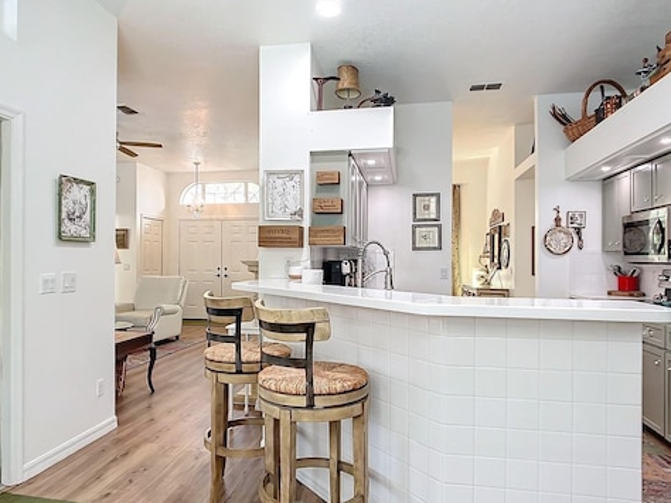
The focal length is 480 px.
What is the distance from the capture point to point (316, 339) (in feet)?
6.26

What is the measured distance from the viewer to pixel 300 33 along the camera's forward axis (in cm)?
364

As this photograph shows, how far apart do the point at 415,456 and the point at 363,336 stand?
553 millimetres

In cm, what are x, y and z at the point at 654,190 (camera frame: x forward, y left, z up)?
(395, -252, 48)

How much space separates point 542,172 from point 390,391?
152 inches

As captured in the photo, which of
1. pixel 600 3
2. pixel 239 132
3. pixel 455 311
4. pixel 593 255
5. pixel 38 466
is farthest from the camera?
pixel 239 132

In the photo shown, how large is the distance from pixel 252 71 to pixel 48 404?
317 cm

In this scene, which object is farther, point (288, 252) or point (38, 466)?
point (288, 252)

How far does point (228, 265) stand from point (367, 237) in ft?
14.9

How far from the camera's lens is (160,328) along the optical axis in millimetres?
6638

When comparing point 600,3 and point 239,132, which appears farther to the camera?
point 239,132

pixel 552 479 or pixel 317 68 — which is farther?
pixel 317 68

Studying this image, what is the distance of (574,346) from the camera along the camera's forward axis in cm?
177

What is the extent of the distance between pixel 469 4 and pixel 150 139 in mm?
5227

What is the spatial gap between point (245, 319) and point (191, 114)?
408cm

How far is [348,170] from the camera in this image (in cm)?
393

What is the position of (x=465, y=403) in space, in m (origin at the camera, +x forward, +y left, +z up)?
(1.81, -0.48, -0.56)

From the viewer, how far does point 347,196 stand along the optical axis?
3.93 m

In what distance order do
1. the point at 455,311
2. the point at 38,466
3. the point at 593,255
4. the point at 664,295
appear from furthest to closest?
1. the point at 593,255
2. the point at 664,295
3. the point at 38,466
4. the point at 455,311

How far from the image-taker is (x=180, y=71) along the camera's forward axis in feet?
14.4

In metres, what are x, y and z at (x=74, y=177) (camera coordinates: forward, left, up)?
(2.96, 1.65, 0.46)

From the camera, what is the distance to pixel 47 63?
274 centimetres

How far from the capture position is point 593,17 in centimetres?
347
